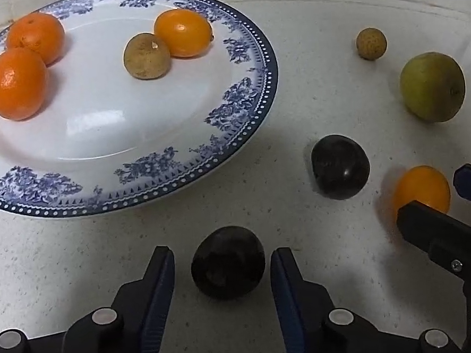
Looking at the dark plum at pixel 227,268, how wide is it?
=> I'd estimate 2.7 cm.
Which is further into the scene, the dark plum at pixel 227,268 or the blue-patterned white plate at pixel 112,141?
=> Looks like the blue-patterned white plate.
